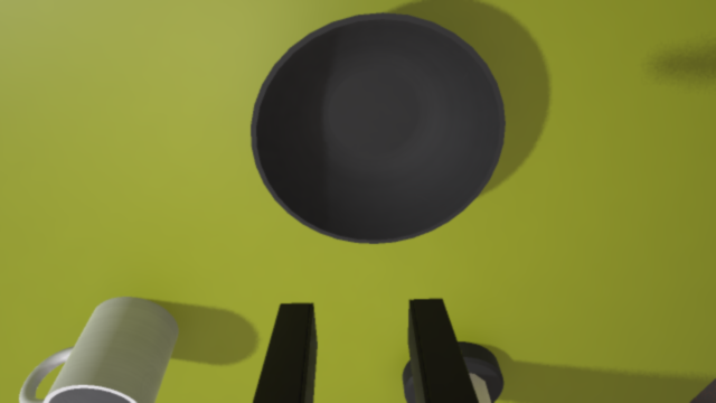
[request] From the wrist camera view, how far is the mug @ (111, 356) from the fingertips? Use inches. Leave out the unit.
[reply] 11.9
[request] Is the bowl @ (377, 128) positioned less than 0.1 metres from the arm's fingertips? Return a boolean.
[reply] False
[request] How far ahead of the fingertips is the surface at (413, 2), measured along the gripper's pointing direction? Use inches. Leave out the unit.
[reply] 8.3
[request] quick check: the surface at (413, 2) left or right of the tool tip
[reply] right
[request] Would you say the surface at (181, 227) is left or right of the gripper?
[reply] left
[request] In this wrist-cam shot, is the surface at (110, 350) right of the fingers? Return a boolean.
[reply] False
